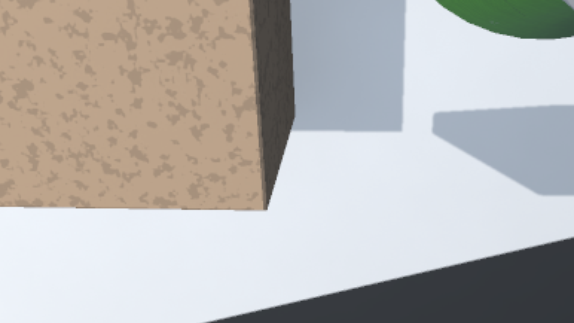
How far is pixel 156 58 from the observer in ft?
0.544

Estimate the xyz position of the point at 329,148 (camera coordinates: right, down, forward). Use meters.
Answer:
(0.016, -0.005, 0.248)

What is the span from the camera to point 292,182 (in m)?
0.256

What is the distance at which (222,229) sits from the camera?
0.885 ft

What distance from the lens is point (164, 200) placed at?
0.603 feet

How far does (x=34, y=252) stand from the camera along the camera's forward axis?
0.937ft

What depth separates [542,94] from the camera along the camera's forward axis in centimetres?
22.8

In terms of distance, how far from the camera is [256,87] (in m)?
0.166

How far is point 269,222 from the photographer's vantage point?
0.266m

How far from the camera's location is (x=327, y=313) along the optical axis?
3.795 ft

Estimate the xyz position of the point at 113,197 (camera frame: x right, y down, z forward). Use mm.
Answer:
(-47, 10, 185)
